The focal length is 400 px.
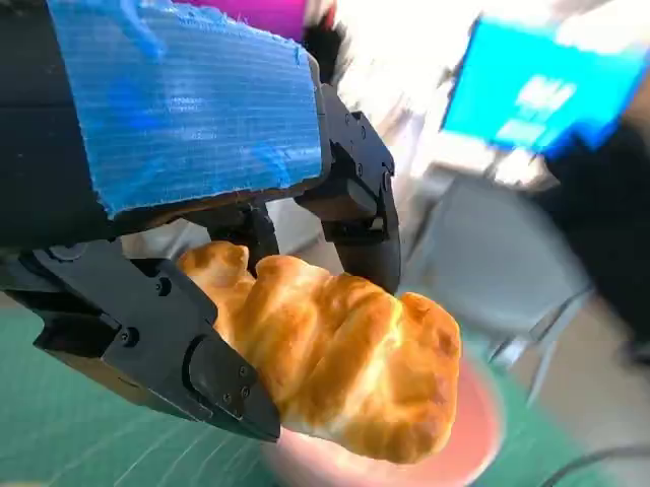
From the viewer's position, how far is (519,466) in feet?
1.283

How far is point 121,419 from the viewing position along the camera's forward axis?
33.4 centimetres

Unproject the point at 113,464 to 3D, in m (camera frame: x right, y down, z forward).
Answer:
(-0.159, 0.165, 0.299)

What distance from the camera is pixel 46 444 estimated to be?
300 millimetres

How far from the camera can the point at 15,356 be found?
0.365 m

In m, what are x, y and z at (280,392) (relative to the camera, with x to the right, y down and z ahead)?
(-0.012, 0.040, 0.108)

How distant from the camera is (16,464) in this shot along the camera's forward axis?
0.930 ft

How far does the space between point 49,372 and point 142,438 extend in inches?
4.53

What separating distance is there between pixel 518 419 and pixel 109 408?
1.408 ft

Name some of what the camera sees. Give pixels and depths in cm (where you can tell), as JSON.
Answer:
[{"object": "croissant", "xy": [346, 356]}, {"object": "blurred bowl", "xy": [477, 425], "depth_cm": 29.4}]

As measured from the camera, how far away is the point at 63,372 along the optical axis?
0.362m

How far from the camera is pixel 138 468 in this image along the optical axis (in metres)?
0.300

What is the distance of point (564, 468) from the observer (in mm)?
405
